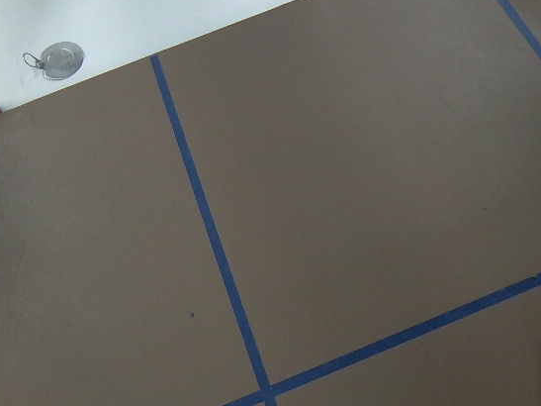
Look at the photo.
Q: If I'm looking through this camera, how far away is pixel (51, 359)?
A: Roughly 45.3 cm
Q: Tell me the distance from the viewpoint to pixel (264, 22).
A: Roughly 54.8 cm
Q: Pixel (367, 203) from pixel (264, 22), distance?
A: Roughly 25.5 cm
Q: what is distance of pixel (367, 203) to the camera
A: Roughly 46.1 cm
